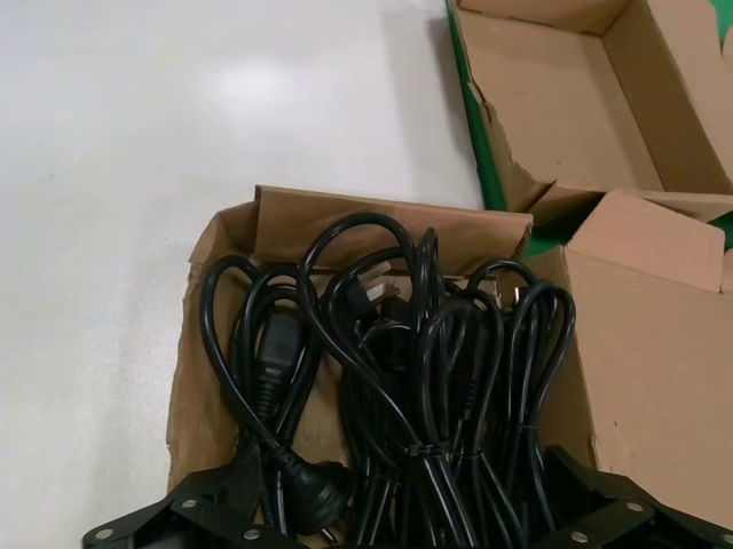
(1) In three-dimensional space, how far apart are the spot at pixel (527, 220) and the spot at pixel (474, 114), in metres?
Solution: 0.124 m.
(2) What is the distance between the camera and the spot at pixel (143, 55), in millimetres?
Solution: 335 mm.
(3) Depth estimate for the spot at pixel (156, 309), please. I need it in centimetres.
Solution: 26.7 cm.
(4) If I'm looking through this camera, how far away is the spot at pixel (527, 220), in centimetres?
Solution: 29.1 cm.
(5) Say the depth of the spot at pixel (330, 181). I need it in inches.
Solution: 13.0 in.
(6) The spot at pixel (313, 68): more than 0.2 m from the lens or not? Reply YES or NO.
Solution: YES.
